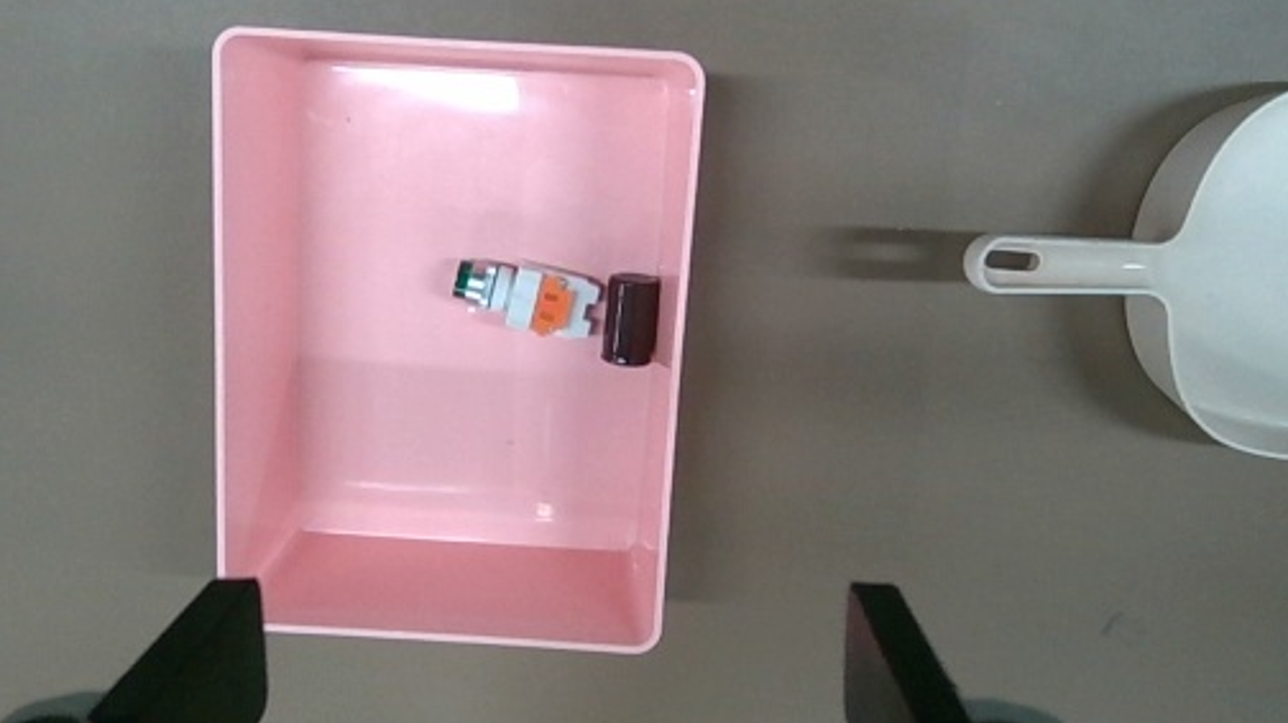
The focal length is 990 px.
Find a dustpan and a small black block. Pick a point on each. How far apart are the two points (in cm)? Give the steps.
Dustpan: pixel (1273, 269), depth ≈ 60.0 cm
Small black block: pixel (629, 318), depth ≈ 58.1 cm
Gap in the image plane ≈ 39.5 cm
Depth gap = 60.0 - 58.1 = 1.9 cm
Total distance = √(gap in the image plane² + depth gap²) = √(39.5² + 1.9²) = 39.5 cm
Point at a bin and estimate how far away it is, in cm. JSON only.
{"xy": [264, 361], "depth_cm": 56.4}
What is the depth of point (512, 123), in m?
0.589
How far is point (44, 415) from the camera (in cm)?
61.7
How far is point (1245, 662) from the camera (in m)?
0.656
